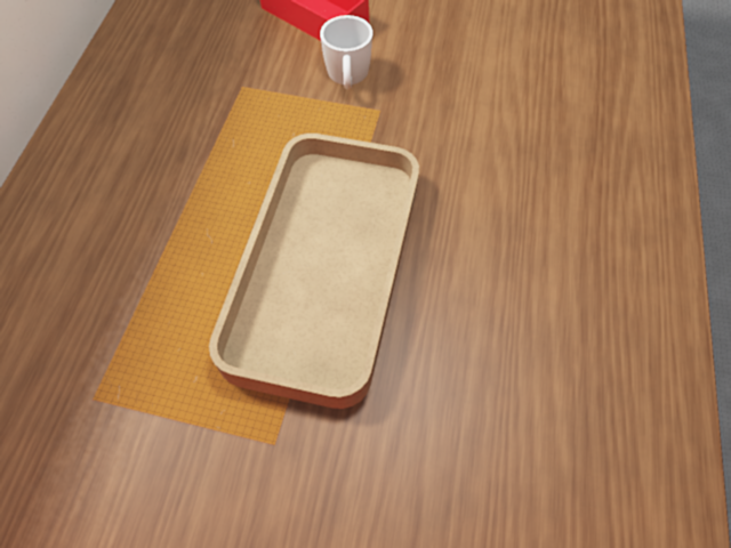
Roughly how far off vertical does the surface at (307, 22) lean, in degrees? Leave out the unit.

0

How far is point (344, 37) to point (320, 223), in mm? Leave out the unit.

319

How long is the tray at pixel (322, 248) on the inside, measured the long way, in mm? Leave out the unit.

327

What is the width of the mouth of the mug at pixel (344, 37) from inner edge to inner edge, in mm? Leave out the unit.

67

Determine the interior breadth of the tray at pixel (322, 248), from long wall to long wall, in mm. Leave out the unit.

162

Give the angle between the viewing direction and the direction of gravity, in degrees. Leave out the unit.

30

